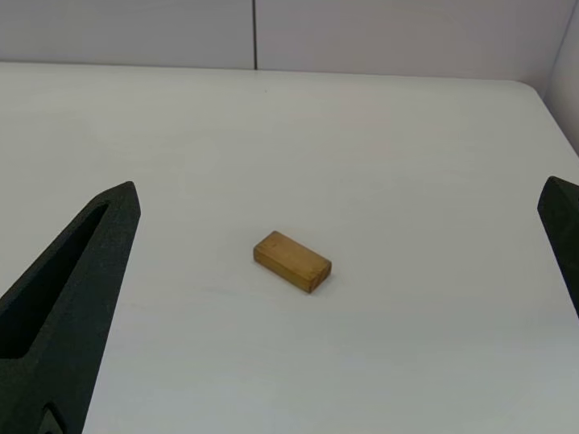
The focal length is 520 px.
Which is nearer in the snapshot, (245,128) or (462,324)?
(462,324)

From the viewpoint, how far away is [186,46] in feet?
2.26

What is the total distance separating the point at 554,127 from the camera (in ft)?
2.05

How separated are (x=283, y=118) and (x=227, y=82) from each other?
12.3 cm

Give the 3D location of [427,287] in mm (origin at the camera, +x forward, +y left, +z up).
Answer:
(422, -112, -58)

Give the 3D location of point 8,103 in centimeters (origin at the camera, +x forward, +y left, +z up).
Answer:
(65.0, 35.3, 14.3)

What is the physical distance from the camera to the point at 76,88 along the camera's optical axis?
2.241 ft

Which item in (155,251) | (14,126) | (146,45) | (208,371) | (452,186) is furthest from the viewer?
(146,45)

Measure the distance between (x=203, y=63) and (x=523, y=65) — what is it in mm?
425

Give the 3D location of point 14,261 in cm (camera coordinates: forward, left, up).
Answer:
(43.9, 23.3, -3.8)

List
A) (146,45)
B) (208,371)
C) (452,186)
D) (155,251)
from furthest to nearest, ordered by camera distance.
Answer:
(146,45) → (452,186) → (155,251) → (208,371)

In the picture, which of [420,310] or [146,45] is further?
[146,45]

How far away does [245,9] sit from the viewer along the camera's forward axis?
2.143 feet

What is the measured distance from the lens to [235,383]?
352mm

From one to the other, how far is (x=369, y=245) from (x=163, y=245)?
181 millimetres

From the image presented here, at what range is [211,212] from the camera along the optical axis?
493mm

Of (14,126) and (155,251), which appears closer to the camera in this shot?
(155,251)

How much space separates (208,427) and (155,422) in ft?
0.12

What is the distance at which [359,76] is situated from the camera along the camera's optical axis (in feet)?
2.33

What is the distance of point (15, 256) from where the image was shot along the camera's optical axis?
0.44 m

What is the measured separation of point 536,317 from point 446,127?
0.29 metres

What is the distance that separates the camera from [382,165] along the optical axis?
55.5 centimetres

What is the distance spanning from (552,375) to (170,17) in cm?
58.2
